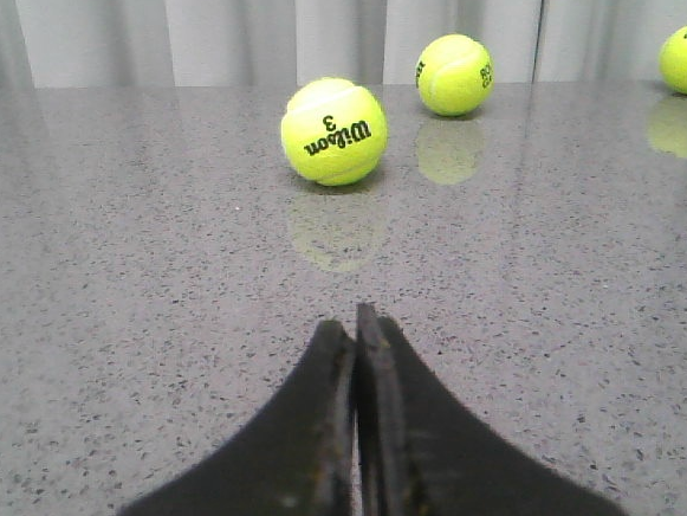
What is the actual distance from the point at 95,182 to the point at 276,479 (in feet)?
1.303

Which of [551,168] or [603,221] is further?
[551,168]

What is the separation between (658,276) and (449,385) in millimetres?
131

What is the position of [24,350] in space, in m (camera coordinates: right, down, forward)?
(-0.133, 0.038, 0.249)

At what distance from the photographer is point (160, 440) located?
0.203 meters

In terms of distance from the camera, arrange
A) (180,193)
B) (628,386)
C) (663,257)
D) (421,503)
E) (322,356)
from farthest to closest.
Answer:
1. (180,193)
2. (663,257)
3. (628,386)
4. (322,356)
5. (421,503)

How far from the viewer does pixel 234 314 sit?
0.873 ft

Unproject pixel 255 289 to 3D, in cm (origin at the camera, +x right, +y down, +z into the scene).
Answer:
(-4.2, 1.5, 28.3)

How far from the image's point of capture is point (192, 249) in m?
0.323

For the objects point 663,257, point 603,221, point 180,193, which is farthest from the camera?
point 180,193

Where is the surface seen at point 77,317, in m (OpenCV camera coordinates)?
(-0.121, 0.027, 0.269)

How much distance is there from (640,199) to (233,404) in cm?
27.7

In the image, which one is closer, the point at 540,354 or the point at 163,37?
the point at 540,354

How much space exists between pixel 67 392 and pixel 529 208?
0.262 m

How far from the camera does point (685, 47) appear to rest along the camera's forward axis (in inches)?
20.84

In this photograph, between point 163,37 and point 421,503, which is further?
point 163,37

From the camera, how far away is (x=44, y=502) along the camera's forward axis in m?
0.183

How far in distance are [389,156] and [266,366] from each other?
249 millimetres

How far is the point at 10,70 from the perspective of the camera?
25.97 inches

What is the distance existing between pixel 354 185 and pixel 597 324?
194 millimetres

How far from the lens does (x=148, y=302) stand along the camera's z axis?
278 mm

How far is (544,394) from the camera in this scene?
212mm

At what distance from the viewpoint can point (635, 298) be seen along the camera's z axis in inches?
10.35
